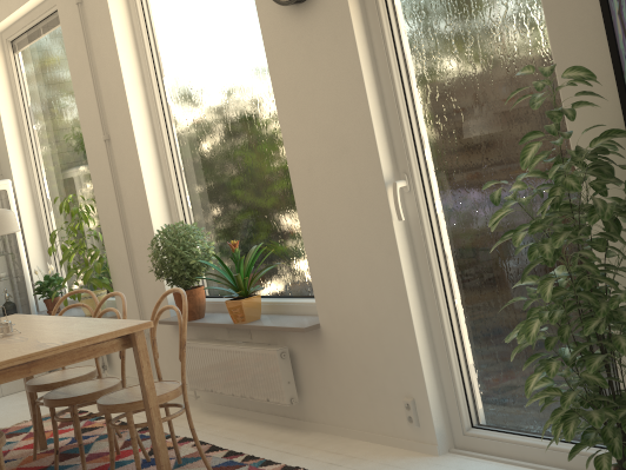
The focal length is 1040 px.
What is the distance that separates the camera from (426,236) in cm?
428

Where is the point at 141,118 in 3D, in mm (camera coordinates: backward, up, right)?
(-6112, 691, -1015)

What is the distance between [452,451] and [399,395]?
0.31 meters

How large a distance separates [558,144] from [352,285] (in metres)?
1.77

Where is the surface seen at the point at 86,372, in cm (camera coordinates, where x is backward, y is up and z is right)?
(-542, -72, -118)

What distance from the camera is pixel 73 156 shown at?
7.36 metres

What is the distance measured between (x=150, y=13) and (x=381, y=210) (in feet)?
7.83

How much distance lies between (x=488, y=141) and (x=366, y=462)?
1454 millimetres

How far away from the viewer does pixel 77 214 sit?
7523mm

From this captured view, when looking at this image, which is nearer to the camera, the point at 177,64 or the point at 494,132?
the point at 494,132

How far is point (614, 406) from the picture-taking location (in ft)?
10.1

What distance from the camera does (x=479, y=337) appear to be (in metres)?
4.19

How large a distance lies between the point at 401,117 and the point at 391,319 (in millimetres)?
848

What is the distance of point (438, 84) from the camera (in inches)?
160

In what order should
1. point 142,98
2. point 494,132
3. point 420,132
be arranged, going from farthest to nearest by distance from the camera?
point 142,98, point 420,132, point 494,132

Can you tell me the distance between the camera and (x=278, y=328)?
16.5 feet

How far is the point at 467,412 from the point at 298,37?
1732 mm

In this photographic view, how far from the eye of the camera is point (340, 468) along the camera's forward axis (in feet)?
14.5

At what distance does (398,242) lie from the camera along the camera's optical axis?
430 cm

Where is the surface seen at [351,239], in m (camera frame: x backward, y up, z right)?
(-4.54, -0.02, 0.16)

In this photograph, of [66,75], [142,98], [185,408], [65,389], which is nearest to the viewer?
[185,408]

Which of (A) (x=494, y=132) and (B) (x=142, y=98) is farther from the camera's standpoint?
(B) (x=142, y=98)
